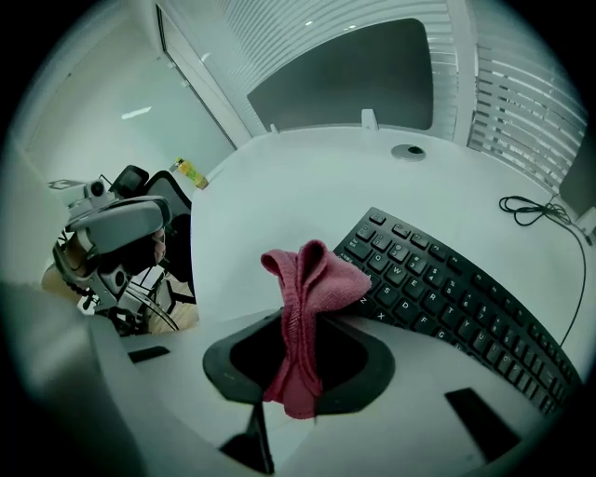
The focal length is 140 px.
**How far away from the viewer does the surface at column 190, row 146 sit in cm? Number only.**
127.8

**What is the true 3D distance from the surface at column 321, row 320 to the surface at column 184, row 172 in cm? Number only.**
83.4

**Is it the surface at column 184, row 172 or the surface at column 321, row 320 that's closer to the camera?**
surface at column 321, row 320

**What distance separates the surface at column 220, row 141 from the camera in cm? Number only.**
142.4

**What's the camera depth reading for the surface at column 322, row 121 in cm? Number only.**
40.0

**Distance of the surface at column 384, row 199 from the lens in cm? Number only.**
17.7

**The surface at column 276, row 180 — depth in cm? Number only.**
33.0

